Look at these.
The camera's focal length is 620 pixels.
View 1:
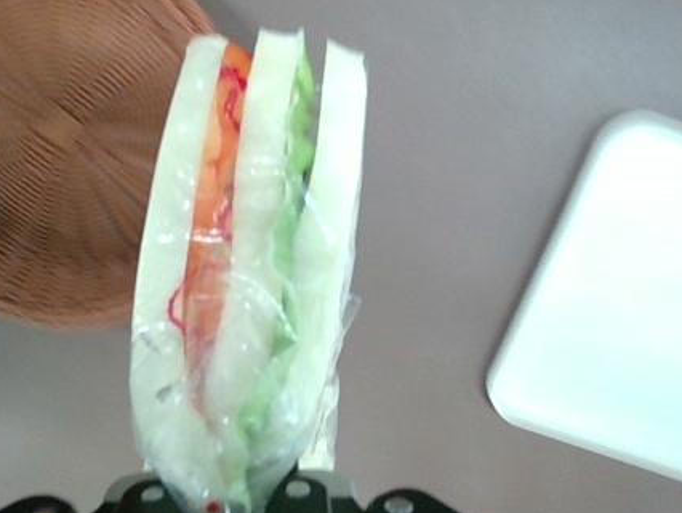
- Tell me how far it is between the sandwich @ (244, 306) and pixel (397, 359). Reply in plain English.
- They're about 43.0 cm apart.
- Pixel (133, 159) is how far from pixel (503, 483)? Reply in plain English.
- Somewhere around 42.1 cm.
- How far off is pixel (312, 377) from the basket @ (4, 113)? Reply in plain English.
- They're about 45.5 cm apart.
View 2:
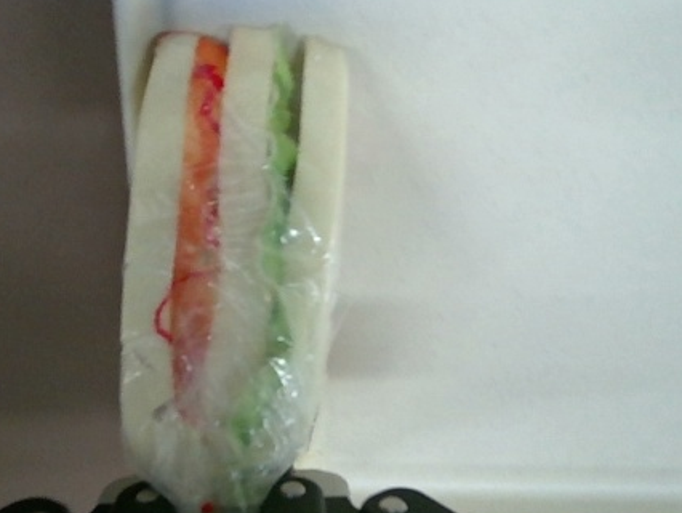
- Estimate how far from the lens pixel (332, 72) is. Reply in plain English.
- Approximately 16.0 cm.
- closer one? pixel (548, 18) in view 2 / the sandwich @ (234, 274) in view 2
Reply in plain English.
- The sandwich @ (234, 274) in view 2 is in front.
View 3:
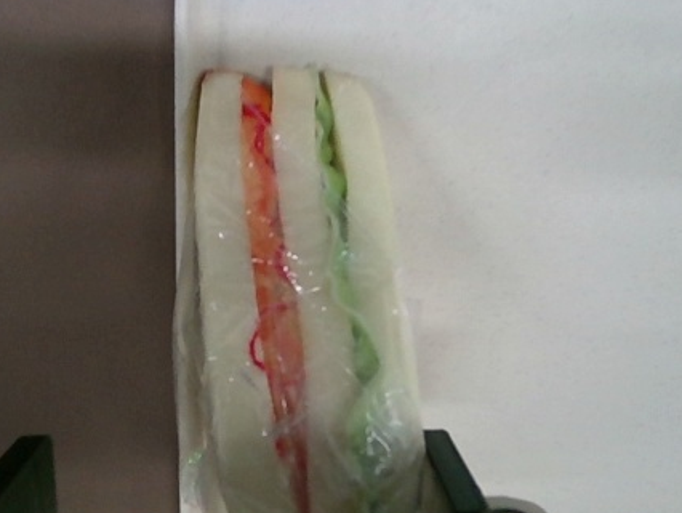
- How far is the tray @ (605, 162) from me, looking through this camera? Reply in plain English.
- About 19.5 cm from the camera.
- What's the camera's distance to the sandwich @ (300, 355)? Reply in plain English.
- 13.3 cm or so.
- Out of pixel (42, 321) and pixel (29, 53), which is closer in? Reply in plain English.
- Pixel (29, 53) is closer.
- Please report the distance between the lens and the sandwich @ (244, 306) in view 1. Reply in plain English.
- Estimated at 11.4 cm.
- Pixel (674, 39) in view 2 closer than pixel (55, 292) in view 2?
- Yes.
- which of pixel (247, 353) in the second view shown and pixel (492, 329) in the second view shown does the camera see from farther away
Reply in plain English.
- It's pixel (492, 329) in the second view shown.
